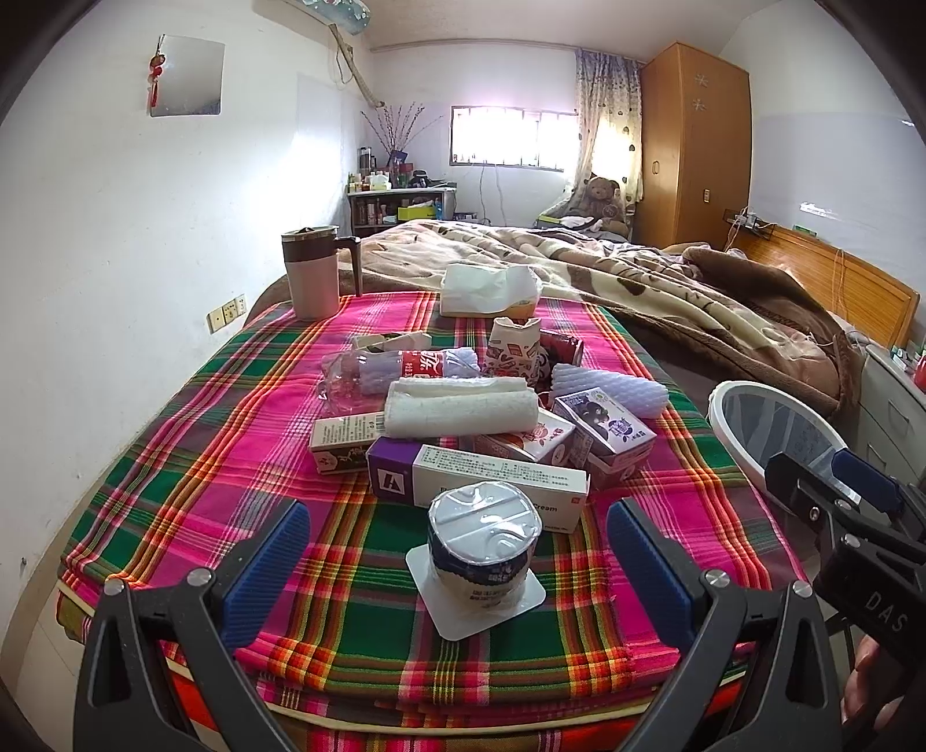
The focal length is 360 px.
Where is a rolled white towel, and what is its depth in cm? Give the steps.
Pixel: (463, 408)
Endpoints: (383, 408), (537, 407)
Size in the image = √((537 − 383)² + (408 − 407)²) = 154 px
Actual size ≈ 10.1 cm
Depth = focal length × actual size ÷ size in the image = 360 × 10.1 ÷ 154 = 23.6 cm
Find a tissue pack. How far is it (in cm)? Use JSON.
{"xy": [486, 288], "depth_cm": 46.8}
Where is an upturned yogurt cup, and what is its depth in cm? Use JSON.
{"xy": [483, 555], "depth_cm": 13.5}
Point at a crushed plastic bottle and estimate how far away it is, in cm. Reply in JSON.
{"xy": [381, 370], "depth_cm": 26.9}
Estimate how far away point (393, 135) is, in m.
2.198
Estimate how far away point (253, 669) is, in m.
0.119
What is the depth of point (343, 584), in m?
0.171
